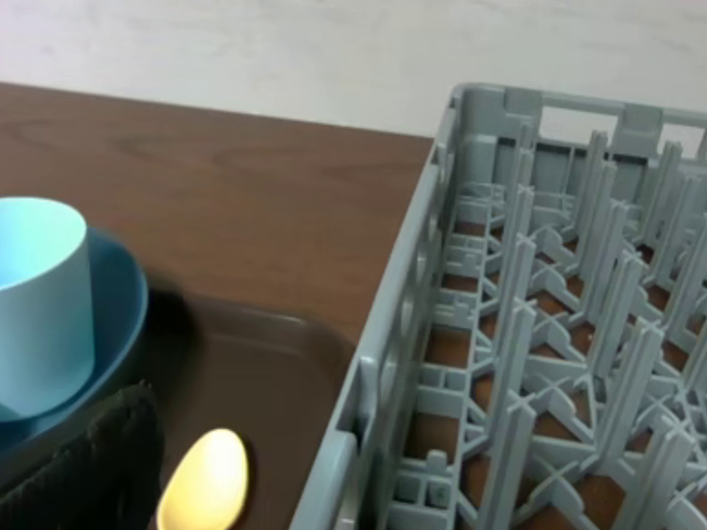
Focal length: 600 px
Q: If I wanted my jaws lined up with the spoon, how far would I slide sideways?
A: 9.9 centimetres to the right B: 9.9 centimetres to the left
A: B
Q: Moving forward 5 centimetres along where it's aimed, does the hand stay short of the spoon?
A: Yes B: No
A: A
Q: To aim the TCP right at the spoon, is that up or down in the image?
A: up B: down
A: B
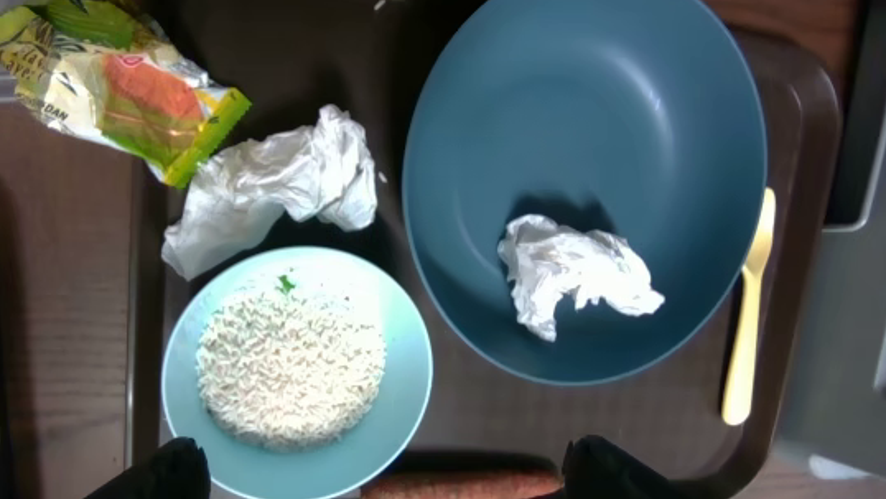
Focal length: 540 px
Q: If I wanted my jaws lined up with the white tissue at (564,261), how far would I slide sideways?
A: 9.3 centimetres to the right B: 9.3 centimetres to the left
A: A
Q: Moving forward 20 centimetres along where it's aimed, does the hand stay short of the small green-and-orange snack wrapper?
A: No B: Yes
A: A
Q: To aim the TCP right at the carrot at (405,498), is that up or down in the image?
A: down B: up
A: A
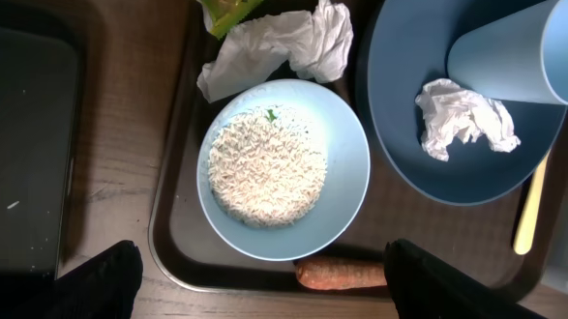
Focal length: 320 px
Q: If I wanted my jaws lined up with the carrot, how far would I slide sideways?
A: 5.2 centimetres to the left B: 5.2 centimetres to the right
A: B
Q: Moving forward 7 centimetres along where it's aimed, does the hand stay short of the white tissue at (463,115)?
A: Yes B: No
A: A
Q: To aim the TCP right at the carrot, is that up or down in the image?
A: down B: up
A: A
